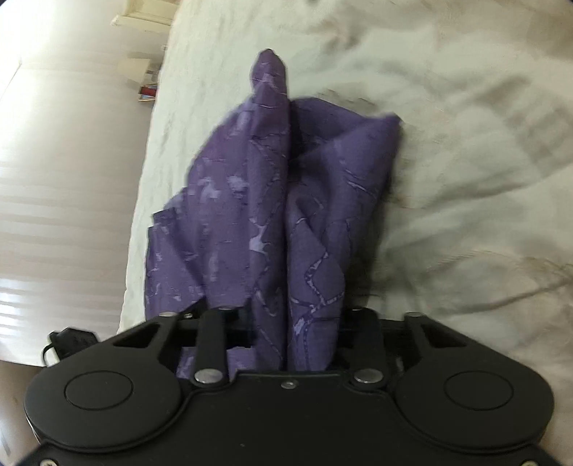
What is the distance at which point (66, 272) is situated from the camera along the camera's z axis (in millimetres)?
1352

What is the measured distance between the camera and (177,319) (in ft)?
0.30

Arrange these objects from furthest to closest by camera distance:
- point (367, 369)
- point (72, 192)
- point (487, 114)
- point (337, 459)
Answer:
point (72, 192), point (487, 114), point (367, 369), point (337, 459)

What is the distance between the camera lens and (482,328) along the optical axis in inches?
3.08

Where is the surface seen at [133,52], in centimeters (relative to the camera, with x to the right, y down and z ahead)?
(-112.8, -132.8, 142.6)

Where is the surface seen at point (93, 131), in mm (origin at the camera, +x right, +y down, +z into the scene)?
(-1349, -717, 1443)

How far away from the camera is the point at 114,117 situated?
152.4cm

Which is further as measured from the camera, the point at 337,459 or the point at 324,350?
the point at 324,350

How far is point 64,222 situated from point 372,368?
1973 mm

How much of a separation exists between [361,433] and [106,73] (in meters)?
2.27

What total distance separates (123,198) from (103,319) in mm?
853

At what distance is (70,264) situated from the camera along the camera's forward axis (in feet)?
4.51

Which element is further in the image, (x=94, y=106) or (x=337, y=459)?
(x=94, y=106)

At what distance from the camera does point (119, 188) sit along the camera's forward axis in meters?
1.59

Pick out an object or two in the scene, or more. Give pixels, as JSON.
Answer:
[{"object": "pale floor", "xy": [58, 177]}, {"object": "cream bedspread", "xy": [468, 159]}]

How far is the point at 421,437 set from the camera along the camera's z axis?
0.114 feet

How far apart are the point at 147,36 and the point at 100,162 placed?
953 millimetres

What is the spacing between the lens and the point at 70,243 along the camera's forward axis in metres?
1.38
